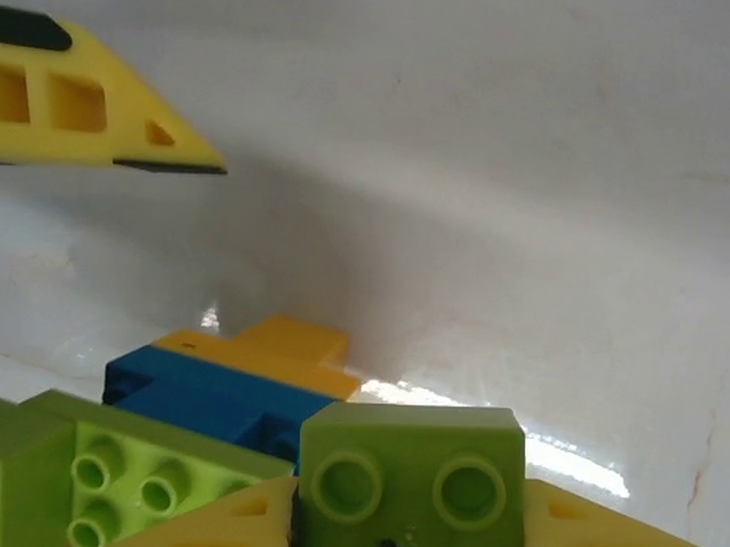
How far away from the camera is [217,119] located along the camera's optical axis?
221 mm

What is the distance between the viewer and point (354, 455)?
7.6 cm

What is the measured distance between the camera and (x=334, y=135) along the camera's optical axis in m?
0.210

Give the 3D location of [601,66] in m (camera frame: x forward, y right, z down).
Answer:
(0.183, 0.076, -0.066)

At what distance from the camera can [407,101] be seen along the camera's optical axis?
7.91 inches

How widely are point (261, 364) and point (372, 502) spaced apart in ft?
0.359

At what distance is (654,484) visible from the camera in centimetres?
19.8

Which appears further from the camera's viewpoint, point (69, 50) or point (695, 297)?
point (695, 297)

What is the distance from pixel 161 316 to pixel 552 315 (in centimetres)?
15.6

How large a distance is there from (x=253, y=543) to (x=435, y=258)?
14.7 cm

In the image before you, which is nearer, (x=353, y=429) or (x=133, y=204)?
(x=353, y=429)

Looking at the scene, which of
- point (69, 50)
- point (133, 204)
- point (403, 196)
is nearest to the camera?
point (69, 50)

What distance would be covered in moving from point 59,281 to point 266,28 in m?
0.138

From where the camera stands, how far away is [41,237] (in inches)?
9.86

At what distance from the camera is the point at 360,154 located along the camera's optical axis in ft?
0.683

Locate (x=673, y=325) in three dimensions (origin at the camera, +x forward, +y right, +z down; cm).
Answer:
(18.8, 10.5, 1.8)

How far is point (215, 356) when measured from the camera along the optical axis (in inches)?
6.97

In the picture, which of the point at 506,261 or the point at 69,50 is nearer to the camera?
the point at 69,50

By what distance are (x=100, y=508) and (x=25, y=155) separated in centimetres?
7.7

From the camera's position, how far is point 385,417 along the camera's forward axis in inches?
3.31

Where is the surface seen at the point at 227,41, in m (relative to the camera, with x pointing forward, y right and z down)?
(0.215, -0.049, -0.084)

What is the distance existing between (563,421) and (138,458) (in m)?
0.145

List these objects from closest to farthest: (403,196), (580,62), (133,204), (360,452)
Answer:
1. (360,452)
2. (580,62)
3. (403,196)
4. (133,204)
